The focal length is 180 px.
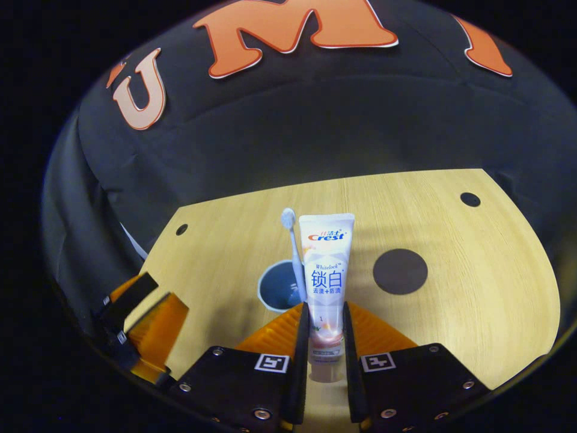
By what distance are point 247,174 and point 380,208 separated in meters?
0.335

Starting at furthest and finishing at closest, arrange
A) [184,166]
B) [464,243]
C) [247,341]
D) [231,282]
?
1. [184,166]
2. [231,282]
3. [464,243]
4. [247,341]

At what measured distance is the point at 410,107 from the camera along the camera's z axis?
0.232 metres

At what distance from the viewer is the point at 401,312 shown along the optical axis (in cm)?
16.8

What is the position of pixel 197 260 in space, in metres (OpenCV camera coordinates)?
(-0.227, 0.112, 0.385)

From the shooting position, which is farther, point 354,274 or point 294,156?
point 294,156

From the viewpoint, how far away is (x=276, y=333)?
0.094 m

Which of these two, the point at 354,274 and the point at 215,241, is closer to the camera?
the point at 354,274

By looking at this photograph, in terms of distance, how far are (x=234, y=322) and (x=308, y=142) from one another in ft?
1.372

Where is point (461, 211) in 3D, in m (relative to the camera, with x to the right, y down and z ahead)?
(0.329, -0.022, 0.227)

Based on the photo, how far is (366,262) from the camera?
0.247 meters

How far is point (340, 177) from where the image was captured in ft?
1.339

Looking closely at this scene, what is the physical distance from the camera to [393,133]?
0.294 meters

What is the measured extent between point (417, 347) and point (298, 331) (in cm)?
7.6

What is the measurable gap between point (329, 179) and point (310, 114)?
187mm

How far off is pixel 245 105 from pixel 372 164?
32.8 cm

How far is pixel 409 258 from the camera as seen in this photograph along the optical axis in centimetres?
21.9

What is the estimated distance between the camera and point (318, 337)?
0.348ft

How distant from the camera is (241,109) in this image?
0.318 metres

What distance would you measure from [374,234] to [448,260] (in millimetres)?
139

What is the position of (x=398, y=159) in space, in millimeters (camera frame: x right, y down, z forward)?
(242, -158, 339)

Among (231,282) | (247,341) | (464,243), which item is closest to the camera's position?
(247,341)

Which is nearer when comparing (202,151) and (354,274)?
(354,274)
